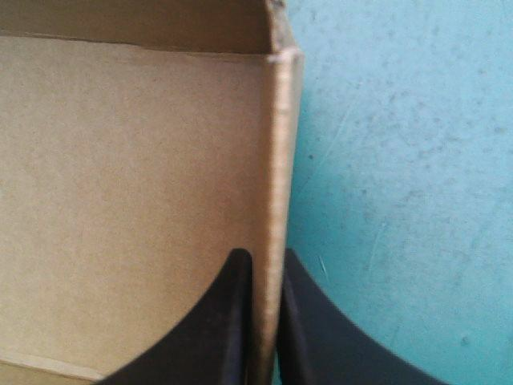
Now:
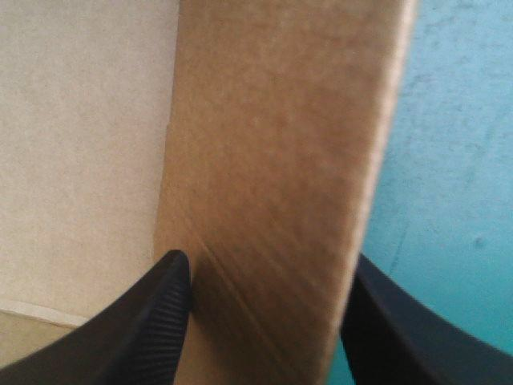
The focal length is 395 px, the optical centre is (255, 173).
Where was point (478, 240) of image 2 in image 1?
[464, 338]
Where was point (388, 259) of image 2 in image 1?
hidden
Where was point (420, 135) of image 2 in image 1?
[413, 240]
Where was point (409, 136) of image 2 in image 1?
[404, 240]
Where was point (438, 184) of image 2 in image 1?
[429, 285]
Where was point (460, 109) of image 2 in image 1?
[448, 221]
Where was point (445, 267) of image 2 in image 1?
[435, 362]
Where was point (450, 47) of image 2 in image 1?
[438, 170]
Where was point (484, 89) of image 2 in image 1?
[468, 206]
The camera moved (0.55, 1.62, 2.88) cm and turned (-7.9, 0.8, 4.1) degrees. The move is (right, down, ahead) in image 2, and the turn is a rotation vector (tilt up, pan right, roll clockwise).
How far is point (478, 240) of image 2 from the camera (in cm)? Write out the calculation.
Match in image 1: (464, 338)
Lens distortion: small
Without the rotation = (464, 338) rotated by (7.9, -0.8, -4.1) degrees = (457, 262)
Shift in y = 262 − 240 = 22 px
Pixels from centre = 262 − 173 = 89 px
Depth = (focal length × move down − pixels from centre × move ahead) / shift = (395 × 1.62 − 89 × 2.88) / 22 = (639.9 − 256.32) / 22 = 383.58 / 22 = 17.4 cm
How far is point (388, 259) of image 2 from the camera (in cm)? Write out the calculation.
Match in image 1: hidden, so can't triangulate
Depth ≈ 17.9 cm
